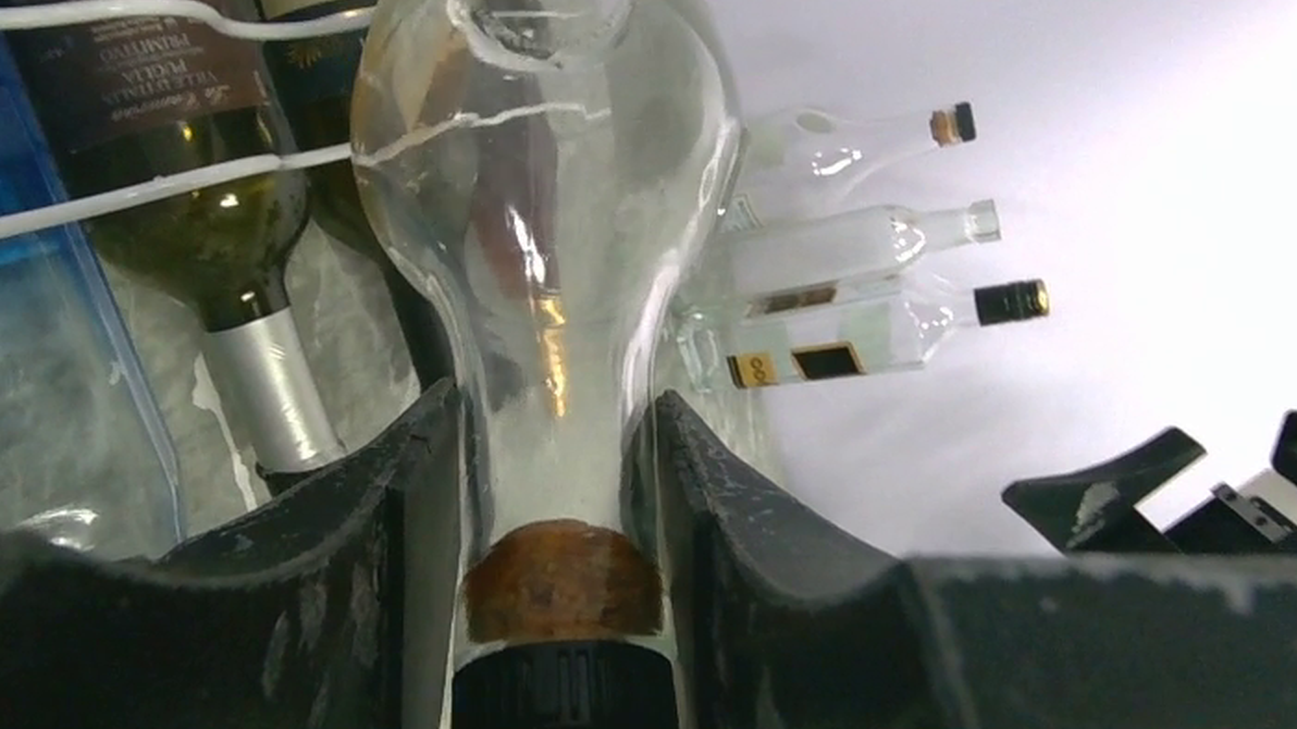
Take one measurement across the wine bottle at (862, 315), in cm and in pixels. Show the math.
Actual size ≈ 6.8 cm
Endpoints: (859, 284), (869, 372)
Apparent size = √((869 − 859)² + (372 − 284)²) = 89 px
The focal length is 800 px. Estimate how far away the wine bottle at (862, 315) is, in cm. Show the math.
Depth = focal length × actual size ÷ apparent size = 800 × 6.8 ÷ 89 = 61.1 cm
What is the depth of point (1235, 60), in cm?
65.5
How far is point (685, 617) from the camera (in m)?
0.098
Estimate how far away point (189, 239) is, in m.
0.240
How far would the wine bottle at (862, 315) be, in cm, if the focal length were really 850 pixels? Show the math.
Depth = focal length × actual size ÷ apparent size = 850 × 6.8 ÷ 89 = 64.9 cm
